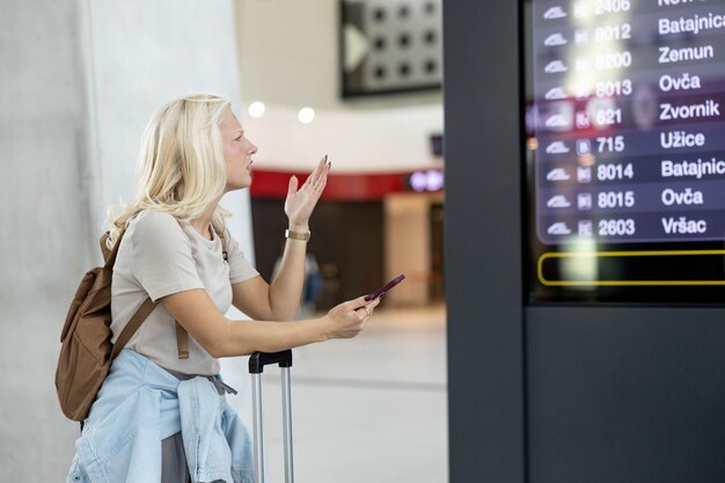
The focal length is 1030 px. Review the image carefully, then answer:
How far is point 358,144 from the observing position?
2083cm

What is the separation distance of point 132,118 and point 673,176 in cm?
202

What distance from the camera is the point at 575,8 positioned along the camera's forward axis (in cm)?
271

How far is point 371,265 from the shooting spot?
2247cm

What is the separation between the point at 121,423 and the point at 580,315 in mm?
1200

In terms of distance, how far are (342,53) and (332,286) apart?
5.66m

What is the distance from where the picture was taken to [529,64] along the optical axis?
277 centimetres

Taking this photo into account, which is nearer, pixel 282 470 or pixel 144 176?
pixel 144 176

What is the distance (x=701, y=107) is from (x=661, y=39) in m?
0.20

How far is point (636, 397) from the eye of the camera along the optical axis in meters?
2.66

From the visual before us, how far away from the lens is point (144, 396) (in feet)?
8.06

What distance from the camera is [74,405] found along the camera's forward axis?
251cm

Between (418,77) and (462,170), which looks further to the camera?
(418,77)

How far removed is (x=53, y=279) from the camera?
377 centimetres

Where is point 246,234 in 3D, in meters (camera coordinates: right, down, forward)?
(-0.49, -0.03, 4.30)

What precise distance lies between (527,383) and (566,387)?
0.11 metres

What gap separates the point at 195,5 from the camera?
4.06 m

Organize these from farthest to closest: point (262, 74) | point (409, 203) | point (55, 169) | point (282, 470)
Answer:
point (409, 203) → point (262, 74) → point (282, 470) → point (55, 169)

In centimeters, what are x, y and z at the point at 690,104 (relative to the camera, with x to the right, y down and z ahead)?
(82, -34, 259)

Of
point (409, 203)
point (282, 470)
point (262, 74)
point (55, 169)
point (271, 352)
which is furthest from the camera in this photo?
point (409, 203)

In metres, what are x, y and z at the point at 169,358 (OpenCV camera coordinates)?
(-0.47, 0.28, 2.50)

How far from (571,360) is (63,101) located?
206 centimetres

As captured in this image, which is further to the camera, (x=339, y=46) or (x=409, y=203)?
(x=409, y=203)
